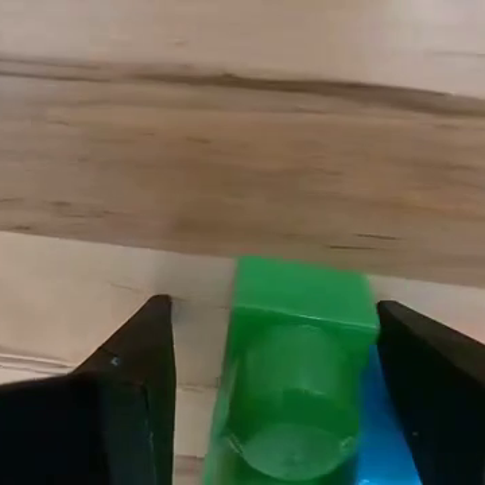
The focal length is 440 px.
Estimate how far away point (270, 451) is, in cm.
8.3
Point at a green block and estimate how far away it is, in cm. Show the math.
Position in the image: (305, 318)
Edge pixels: (223, 369), (357, 390)
Size in the image = √((357 − 223)² + (390 − 369)²) = 136 px
Real size ≈ 2.9 cm
Depth = focal length × real size ÷ size in the image = 440 × 2.9 ÷ 136 = 9.4 cm
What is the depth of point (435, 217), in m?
0.099
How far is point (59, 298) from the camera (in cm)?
11.6
